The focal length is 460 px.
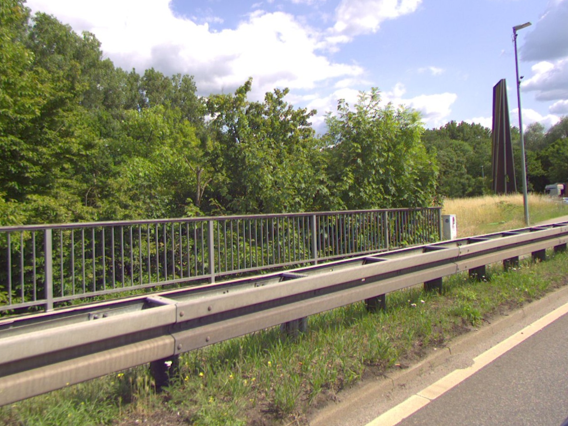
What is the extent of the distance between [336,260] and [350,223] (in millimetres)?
1167

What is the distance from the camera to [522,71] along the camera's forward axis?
21.1m

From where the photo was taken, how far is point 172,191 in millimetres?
16467

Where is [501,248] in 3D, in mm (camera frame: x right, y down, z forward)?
(2896, 451, 6777)

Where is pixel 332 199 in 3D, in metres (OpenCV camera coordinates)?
(1.01, -0.28, 10.17)

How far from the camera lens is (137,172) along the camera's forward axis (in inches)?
512

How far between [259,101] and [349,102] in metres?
5.82

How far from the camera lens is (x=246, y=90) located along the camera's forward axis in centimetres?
1548

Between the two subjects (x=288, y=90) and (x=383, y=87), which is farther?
(x=288, y=90)

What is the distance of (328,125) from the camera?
497 inches

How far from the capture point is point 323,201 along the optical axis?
412 inches

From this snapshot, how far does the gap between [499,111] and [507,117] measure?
7.35 feet

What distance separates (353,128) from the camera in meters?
10.8

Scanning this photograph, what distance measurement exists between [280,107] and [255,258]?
23.6 ft

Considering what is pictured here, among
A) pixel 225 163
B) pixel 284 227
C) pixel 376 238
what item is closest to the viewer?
pixel 284 227

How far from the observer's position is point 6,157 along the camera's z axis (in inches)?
430

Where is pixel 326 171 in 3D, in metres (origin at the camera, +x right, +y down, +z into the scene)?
(0.99, -0.96, 11.19)

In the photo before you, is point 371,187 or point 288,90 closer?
point 371,187

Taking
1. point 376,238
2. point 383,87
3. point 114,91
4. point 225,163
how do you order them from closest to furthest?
1. point 376,238
2. point 383,87
3. point 225,163
4. point 114,91

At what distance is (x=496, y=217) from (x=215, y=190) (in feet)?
58.3

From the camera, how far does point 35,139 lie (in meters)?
9.99

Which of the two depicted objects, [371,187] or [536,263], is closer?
[536,263]

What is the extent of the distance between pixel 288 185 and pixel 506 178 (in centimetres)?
4331
